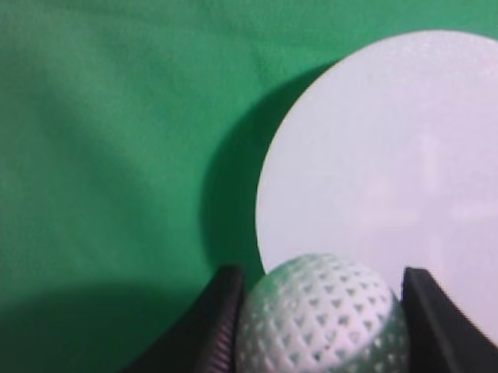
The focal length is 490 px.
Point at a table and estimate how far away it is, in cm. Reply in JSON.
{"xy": [109, 136], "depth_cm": 17.9}
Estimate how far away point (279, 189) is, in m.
0.164
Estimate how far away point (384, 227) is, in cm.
16.8
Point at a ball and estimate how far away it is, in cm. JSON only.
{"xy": [322, 339], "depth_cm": 9.2}
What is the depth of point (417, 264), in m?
0.170
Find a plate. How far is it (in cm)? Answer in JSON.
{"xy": [447, 177], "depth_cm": 16.7}
